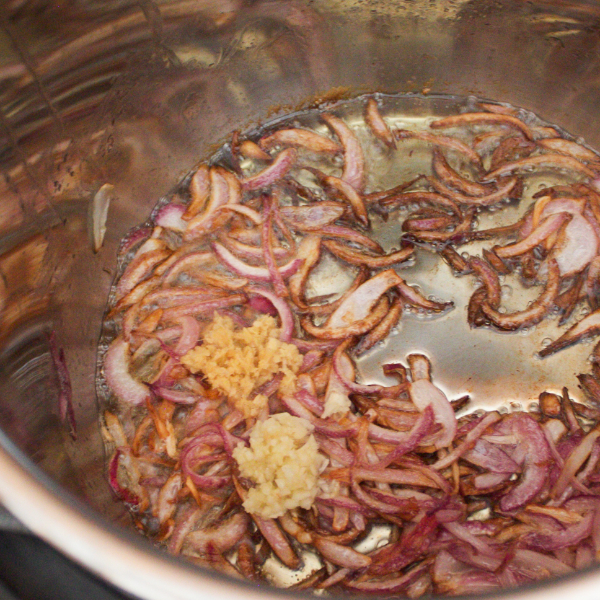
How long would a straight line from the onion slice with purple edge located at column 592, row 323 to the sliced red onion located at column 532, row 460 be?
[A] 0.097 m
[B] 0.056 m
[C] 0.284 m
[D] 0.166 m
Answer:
[B] 0.056 m
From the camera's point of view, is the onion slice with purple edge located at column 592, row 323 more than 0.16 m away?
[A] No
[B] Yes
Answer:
[B] Yes
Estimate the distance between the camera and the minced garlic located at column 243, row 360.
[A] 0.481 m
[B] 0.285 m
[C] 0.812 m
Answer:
[B] 0.285 m
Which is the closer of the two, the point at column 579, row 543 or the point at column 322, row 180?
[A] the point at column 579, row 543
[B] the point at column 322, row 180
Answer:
[A] the point at column 579, row 543
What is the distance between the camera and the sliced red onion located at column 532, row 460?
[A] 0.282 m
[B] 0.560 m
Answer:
[A] 0.282 m
